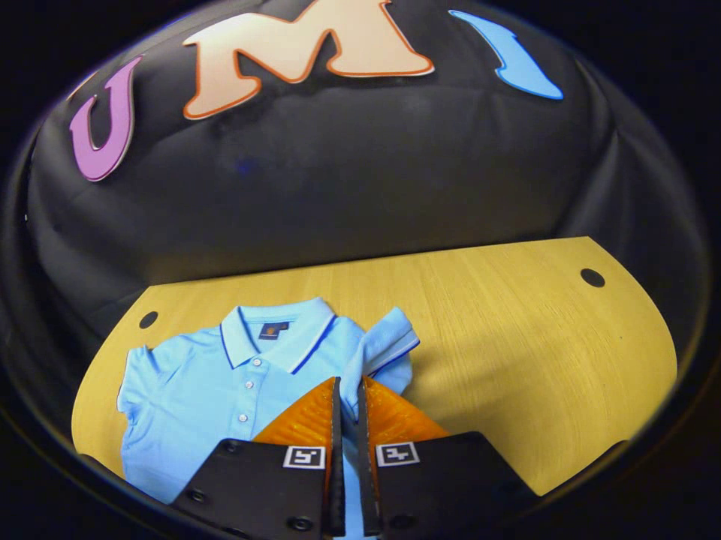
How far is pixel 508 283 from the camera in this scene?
12.00 inches

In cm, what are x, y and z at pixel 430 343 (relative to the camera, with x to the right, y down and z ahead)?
(7.9, 9.2, 24.8)

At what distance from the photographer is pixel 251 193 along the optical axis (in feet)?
1.051

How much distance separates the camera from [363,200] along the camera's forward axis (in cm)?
33.9

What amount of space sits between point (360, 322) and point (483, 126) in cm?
36.5

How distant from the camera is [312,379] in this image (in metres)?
0.220

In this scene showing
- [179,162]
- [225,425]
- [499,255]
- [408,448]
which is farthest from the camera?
[499,255]

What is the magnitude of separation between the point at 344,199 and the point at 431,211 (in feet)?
0.442

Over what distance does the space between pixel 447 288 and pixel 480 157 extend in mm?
231

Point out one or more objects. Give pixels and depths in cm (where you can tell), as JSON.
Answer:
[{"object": "sleeve", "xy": [389, 345]}, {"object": "wooden worktop", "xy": [526, 352], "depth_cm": 20.6}, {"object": "light blue polo shirt", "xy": [219, 398], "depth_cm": 20.0}]

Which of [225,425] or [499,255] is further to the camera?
[499,255]

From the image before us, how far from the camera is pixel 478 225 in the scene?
36.8 centimetres

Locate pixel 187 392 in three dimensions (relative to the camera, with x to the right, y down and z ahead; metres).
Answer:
(-0.215, 0.174, 0.204)

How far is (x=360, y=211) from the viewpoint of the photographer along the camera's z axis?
13.80 inches

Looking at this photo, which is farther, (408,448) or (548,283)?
(548,283)

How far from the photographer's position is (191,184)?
0.294 m

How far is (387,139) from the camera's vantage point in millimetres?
279

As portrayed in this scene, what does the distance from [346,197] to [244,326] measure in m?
0.259
